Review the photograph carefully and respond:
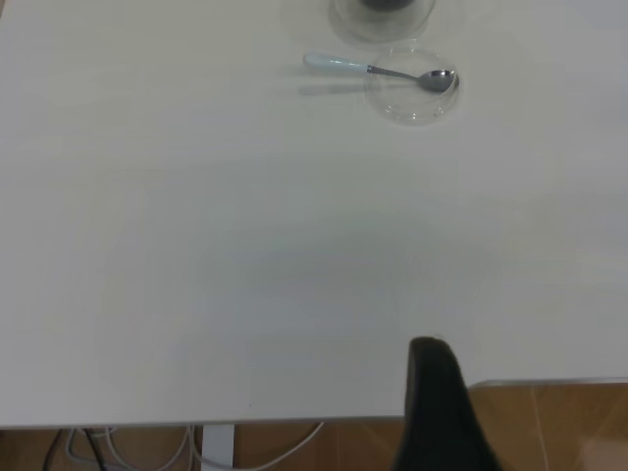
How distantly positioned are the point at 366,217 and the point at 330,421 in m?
0.174

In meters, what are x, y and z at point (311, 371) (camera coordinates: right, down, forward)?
(-0.007, 0.101, 0.471)

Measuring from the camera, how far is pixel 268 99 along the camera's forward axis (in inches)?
22.75

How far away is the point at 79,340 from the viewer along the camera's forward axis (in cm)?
48.2

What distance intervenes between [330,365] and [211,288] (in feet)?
0.385

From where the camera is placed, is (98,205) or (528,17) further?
(528,17)

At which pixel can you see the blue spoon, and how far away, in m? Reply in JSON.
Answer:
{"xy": [373, 69], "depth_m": 0.588}

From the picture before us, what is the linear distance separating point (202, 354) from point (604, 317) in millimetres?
323

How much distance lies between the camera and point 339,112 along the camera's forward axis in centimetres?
57.1

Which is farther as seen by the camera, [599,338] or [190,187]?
[190,187]

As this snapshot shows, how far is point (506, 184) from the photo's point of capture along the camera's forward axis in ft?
1.761

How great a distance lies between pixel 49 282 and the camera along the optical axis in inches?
19.79

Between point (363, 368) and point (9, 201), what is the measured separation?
341mm

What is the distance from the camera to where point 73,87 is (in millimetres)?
584

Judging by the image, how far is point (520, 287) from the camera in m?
0.498

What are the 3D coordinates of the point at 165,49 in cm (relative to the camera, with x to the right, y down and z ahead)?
(-15.5, -19.3, 60.3)

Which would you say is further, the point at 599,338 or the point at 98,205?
the point at 98,205

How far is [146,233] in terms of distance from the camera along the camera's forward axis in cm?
52.1
